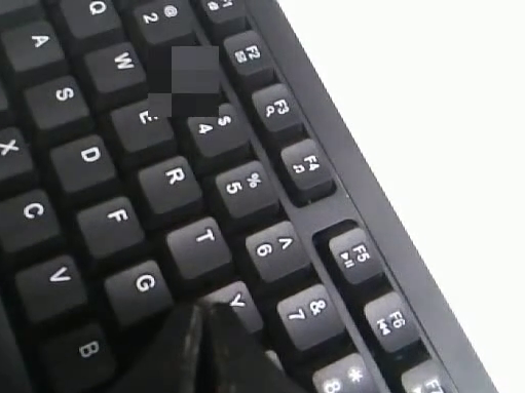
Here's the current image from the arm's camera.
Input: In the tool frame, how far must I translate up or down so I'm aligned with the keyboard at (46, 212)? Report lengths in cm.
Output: 3.1cm up.
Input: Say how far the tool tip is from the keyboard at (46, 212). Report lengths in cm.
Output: Roughly 5.5cm.
